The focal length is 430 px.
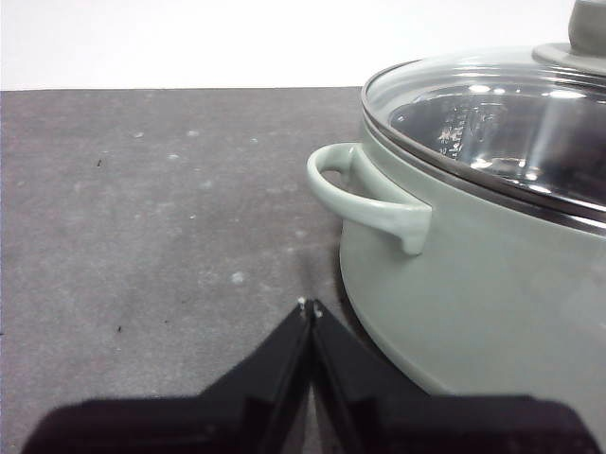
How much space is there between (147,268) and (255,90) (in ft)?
1.564

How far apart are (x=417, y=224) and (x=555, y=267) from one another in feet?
0.171

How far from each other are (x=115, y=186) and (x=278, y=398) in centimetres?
41.5

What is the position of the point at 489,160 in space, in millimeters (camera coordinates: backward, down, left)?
(-345, -54, -143)

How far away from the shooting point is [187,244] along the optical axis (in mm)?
360

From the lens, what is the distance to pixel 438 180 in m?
0.173

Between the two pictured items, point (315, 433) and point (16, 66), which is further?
point (16, 66)

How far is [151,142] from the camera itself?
1.758 feet

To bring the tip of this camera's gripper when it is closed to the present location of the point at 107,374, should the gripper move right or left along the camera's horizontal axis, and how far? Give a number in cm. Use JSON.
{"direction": "left", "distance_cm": 11.9}

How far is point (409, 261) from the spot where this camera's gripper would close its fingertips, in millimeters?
78

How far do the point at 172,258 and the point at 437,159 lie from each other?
0.787ft

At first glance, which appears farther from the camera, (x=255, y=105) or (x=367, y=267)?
(x=255, y=105)

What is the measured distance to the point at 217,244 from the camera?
1.185 feet

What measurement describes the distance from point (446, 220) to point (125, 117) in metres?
0.554

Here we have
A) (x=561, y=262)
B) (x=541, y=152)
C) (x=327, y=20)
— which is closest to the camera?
(x=561, y=262)

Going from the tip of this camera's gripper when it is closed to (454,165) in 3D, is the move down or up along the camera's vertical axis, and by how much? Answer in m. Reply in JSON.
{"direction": "up", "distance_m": 0.051}

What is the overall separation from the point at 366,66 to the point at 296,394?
0.751m

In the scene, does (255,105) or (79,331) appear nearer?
(79,331)

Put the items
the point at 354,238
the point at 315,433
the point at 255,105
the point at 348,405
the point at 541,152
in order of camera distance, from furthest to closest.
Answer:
the point at 255,105 → the point at 541,152 → the point at 354,238 → the point at 315,433 → the point at 348,405

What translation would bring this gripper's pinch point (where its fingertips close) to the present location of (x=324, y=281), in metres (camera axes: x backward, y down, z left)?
(-0.193, 0.014, -0.011)

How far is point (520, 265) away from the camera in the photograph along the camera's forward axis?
0.159 metres

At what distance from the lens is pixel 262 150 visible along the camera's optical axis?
1.711ft

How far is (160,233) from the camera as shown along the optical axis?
1.225ft

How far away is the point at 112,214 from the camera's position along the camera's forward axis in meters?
0.396

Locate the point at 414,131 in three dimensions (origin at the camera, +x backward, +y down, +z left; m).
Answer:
(-0.296, -0.066, -0.072)

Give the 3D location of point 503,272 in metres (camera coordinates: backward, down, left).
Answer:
(-0.165, 0.017, -0.074)

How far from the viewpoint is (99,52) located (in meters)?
0.689
